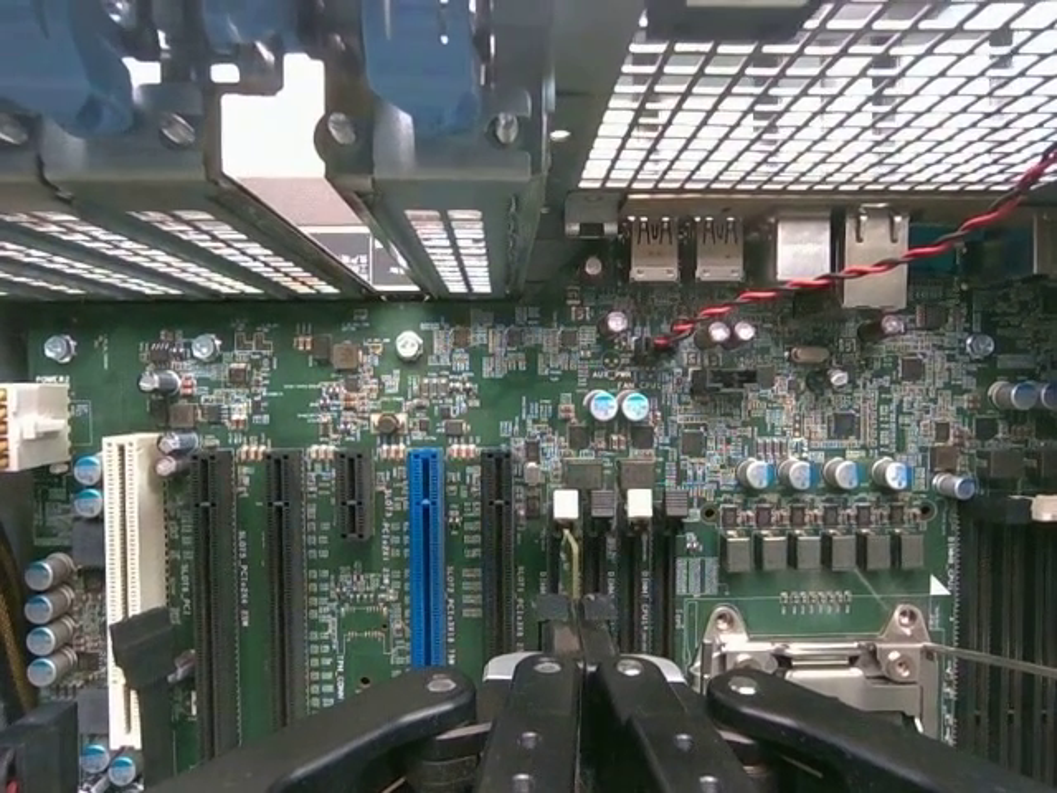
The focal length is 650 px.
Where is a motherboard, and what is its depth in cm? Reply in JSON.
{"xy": [350, 491], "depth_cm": 18.5}
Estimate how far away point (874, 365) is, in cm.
19.7
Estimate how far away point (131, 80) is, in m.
0.076
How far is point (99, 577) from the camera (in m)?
0.191
